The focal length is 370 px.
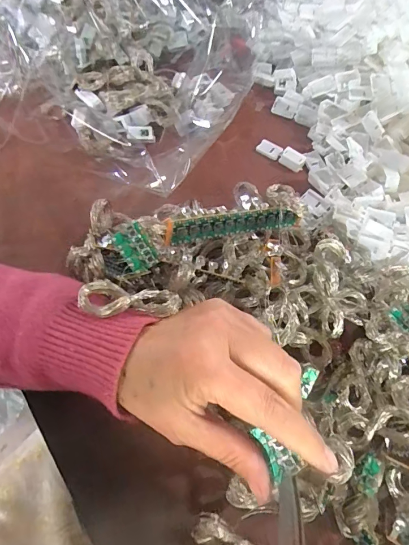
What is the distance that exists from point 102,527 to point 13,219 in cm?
27.5

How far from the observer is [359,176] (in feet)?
1.185

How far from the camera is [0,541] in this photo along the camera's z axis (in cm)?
39.2

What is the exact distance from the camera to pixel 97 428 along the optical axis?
282 mm

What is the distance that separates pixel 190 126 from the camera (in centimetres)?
40.8

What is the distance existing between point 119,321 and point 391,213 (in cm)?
26.0

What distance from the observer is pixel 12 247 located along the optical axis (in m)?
0.357

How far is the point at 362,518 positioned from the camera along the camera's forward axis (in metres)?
0.229

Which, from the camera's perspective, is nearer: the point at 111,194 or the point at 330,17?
the point at 111,194

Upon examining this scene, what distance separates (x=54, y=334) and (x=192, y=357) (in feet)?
0.311

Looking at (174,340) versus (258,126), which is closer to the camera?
(174,340)

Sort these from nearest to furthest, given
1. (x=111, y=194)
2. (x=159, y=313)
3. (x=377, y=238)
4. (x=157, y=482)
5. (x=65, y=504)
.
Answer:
(x=159, y=313) < (x=157, y=482) < (x=377, y=238) < (x=111, y=194) < (x=65, y=504)

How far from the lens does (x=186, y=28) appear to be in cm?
43.6

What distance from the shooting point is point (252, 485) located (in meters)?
0.189

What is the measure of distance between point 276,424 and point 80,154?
339 millimetres

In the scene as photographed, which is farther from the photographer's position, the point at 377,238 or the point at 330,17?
the point at 330,17

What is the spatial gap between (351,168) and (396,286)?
136mm

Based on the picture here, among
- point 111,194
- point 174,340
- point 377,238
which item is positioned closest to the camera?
point 174,340

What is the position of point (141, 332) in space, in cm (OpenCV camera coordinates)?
(-3.6, 3.5, 22.4)

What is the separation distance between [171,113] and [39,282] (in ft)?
0.781

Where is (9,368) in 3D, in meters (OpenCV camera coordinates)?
(-0.120, 0.059, 0.246)

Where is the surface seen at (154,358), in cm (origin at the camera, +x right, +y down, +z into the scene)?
(-2.6, 4.6, 20.4)

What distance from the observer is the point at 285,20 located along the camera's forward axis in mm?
475
